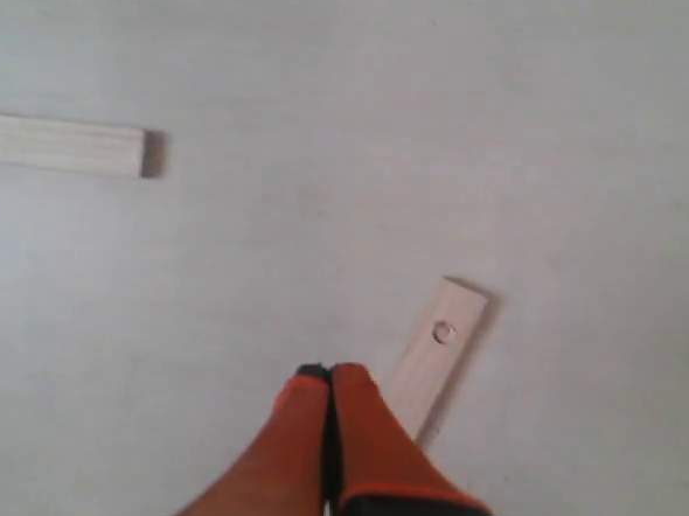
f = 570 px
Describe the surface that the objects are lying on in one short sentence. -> The objects are lying on a plain, light greyish surface.
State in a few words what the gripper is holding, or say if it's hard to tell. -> Nothing clearly visible in its grip
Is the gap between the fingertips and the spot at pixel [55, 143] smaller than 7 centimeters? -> No
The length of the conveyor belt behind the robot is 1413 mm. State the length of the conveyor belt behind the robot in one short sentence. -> The conveyor belt behind the robot is 1413 mm long.
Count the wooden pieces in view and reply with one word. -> Two
